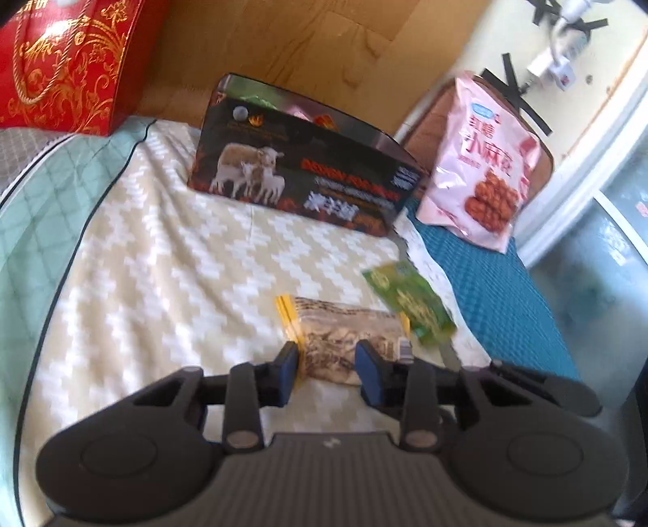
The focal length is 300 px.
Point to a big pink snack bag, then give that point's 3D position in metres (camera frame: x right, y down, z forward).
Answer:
(481, 170), at (0.206, -0.147, 0.358)

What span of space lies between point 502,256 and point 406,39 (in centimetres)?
37.5

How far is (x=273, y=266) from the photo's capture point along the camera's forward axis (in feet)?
0.67

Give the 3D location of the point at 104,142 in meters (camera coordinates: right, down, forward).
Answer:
(-0.212, -0.127, 0.201)

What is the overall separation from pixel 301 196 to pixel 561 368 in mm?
418

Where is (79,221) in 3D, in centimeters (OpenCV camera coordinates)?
(-16.2, -3.7, 14.1)

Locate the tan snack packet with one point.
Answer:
[348,338]

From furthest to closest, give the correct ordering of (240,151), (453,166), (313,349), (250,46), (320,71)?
(453,166) > (320,71) > (250,46) > (240,151) > (313,349)

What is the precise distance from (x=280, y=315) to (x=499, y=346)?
0.23 m

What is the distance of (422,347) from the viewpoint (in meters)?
0.22

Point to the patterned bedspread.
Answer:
[170, 259]

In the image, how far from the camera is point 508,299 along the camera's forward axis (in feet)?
1.18

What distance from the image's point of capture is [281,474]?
0.05m

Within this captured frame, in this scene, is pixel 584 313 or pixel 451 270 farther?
pixel 584 313

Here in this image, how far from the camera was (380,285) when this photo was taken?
24.2cm

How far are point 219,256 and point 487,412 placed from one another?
0.17m

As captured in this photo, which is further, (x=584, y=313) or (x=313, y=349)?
(x=584, y=313)

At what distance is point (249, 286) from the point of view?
7.16 inches

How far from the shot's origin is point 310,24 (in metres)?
0.26

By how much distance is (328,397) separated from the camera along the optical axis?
156mm
